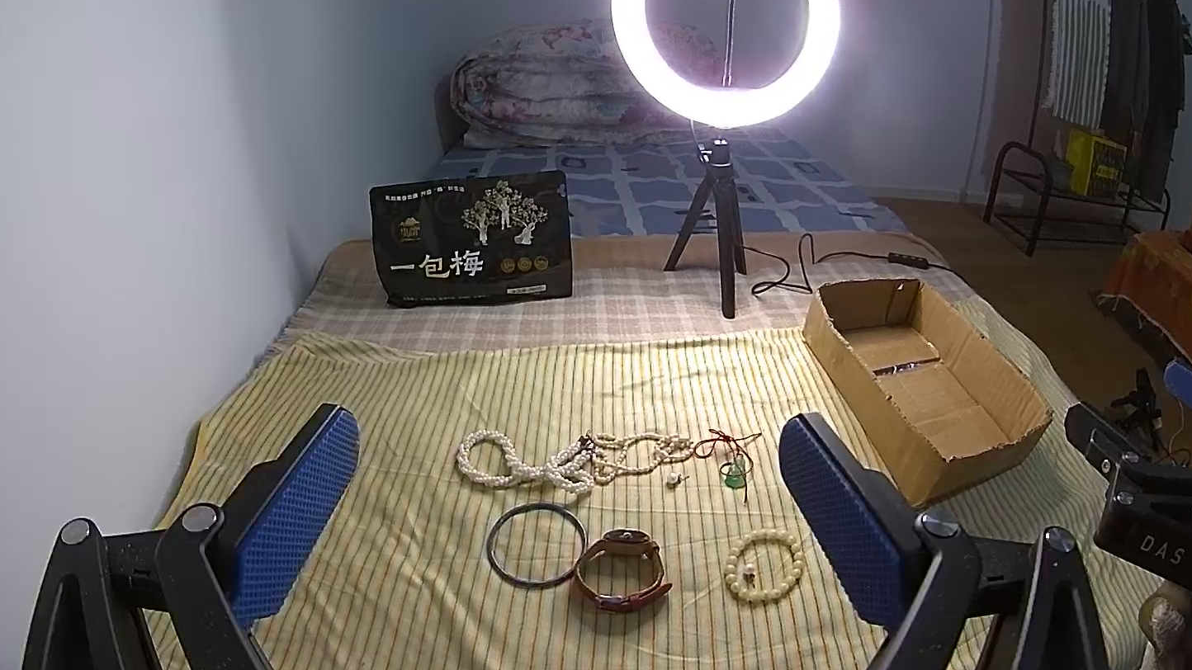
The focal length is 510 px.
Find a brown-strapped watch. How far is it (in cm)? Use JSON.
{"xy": [623, 541], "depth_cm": 30.7}
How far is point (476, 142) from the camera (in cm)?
129.4
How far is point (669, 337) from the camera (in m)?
0.541
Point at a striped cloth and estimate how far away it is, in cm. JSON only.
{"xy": [421, 664], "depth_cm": 23.7}
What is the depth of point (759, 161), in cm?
120.3
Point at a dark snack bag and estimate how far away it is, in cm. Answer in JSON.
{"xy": [448, 240], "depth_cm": 59.1}
